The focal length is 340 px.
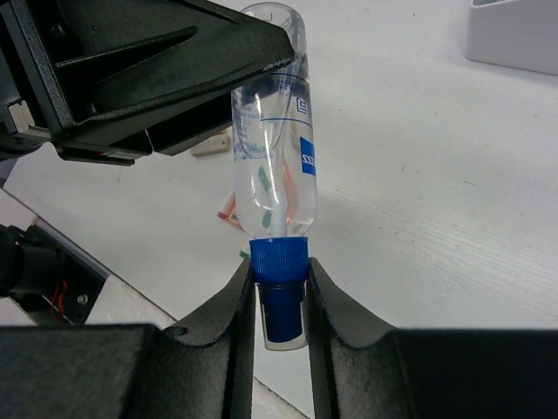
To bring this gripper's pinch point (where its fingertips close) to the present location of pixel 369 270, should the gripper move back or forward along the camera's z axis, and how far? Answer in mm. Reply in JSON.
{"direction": "forward", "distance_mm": 194}

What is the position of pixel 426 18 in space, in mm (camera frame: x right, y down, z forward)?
(159, -222, 383)

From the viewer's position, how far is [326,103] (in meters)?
0.406

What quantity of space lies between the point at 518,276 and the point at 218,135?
0.357m

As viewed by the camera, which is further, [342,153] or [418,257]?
[342,153]

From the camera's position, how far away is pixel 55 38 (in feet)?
0.376

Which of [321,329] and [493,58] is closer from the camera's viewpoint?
[321,329]

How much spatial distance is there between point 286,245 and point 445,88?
1.055 feet

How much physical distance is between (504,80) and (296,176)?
324 mm

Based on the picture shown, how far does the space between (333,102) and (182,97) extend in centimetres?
31.2

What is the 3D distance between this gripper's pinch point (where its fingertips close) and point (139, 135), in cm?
8.8

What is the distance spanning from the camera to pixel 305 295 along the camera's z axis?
0.131 metres

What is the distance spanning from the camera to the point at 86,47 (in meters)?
0.118

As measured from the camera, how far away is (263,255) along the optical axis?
0.406 ft

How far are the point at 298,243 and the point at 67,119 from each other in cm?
8.7

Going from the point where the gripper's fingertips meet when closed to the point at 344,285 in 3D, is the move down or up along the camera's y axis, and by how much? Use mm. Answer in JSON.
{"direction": "down", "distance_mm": 53}

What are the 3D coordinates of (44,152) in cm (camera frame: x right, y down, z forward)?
(-42.2, -11.0, 59.4)

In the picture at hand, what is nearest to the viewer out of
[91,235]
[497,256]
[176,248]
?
[497,256]

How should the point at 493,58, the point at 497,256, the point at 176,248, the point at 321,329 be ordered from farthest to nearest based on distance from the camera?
the point at 176,248
the point at 493,58
the point at 497,256
the point at 321,329

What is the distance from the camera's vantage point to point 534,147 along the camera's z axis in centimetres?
31.3

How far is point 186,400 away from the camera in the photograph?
5.3cm

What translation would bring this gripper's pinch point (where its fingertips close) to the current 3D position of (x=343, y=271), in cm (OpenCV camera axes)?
(6.0, 4.1, 20.3)

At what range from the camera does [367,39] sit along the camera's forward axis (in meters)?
0.405

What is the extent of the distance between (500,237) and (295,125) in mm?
269

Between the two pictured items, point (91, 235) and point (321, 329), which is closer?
point (321, 329)

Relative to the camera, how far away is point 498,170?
0.321 metres

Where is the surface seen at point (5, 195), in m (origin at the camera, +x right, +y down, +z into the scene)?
(-0.488, -0.033, 0.590)
